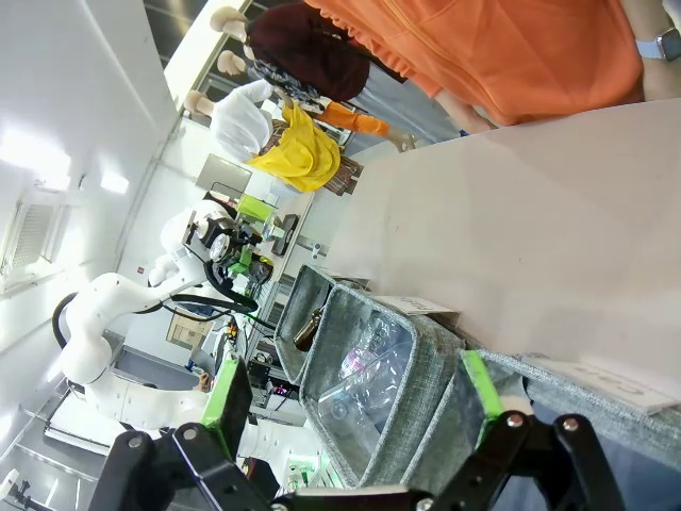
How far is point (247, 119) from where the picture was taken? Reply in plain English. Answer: The distance between the lens and point (247, 119) is 227.9 cm.
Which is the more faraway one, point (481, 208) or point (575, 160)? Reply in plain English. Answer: Given point (481, 208) and point (575, 160), the farther one from the lens is point (481, 208).
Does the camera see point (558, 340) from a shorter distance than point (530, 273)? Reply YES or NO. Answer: YES
